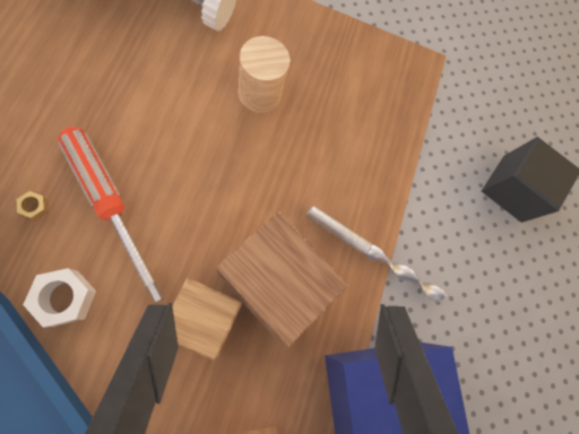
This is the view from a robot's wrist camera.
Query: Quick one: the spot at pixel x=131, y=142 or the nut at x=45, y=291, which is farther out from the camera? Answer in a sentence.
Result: I'd go with the spot at pixel x=131, y=142.
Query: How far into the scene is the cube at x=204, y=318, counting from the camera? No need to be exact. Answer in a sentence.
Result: The depth is 19 cm.
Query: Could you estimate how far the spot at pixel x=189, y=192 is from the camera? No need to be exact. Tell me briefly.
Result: 23 cm or so.
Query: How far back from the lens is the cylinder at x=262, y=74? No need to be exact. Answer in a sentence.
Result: I'd say 22 cm.
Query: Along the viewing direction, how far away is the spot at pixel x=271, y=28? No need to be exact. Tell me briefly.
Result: Estimated at 27 cm.
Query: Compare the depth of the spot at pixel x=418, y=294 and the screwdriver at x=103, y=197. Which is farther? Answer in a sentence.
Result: The spot at pixel x=418, y=294 is the farther one.
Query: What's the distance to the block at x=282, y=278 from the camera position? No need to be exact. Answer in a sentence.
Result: It's 19 cm away.
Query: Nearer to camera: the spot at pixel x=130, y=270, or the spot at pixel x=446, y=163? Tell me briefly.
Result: the spot at pixel x=130, y=270
